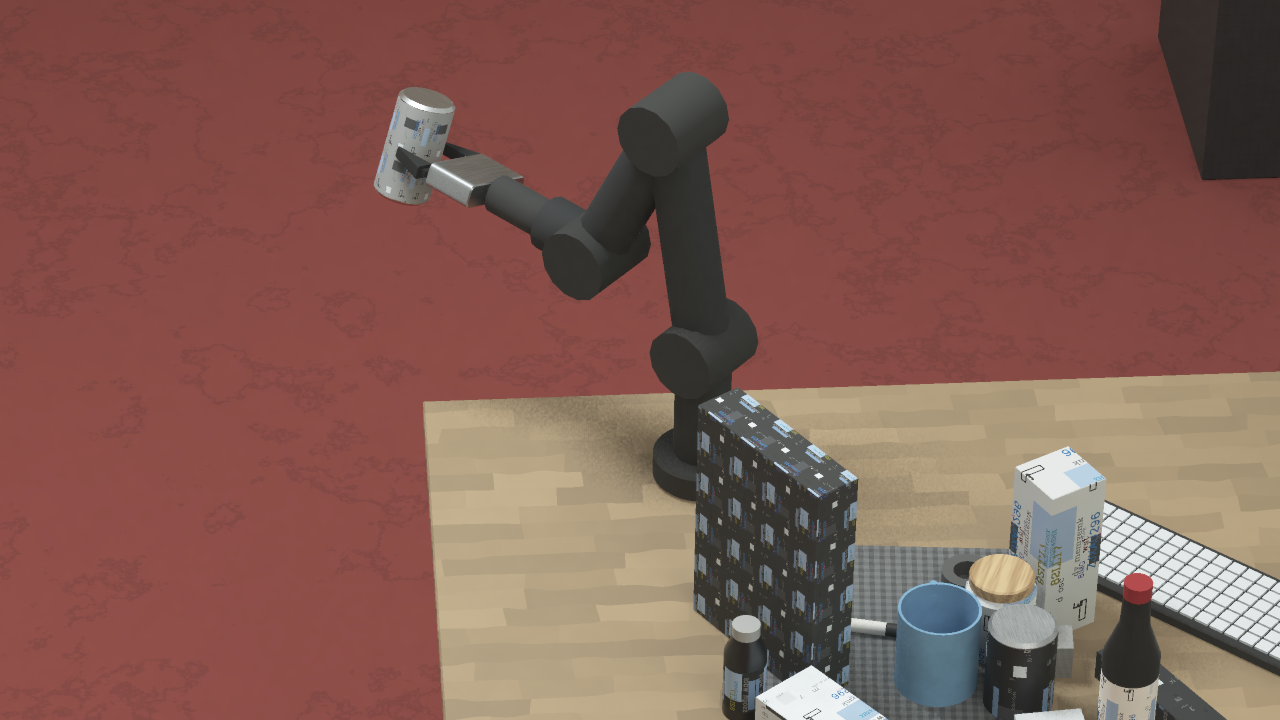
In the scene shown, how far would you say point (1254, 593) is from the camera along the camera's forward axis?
17.170ft

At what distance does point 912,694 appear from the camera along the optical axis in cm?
509.9

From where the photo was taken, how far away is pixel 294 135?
7149 mm

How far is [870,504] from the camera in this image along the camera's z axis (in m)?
5.38

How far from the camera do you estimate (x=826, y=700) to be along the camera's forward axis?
5.00 metres

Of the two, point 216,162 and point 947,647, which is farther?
point 216,162

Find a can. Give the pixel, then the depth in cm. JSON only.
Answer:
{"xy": [417, 137], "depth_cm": 542.1}

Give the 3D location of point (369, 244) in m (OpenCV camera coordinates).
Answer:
(-0.389, -0.166, 6.921)

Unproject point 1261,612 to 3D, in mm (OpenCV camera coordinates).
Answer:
(674, 274, 5211)

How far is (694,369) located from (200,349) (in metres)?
1.58

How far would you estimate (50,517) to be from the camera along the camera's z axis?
639.4 centimetres

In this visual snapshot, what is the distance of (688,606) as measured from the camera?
17.161 feet

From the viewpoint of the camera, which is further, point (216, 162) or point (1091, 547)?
point (216, 162)

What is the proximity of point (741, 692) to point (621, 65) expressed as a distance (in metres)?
2.41

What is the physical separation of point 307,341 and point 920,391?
141.2cm

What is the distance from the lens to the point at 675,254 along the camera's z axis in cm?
523.0

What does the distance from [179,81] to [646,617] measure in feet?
7.47

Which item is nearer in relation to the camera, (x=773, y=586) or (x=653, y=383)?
(x=773, y=586)
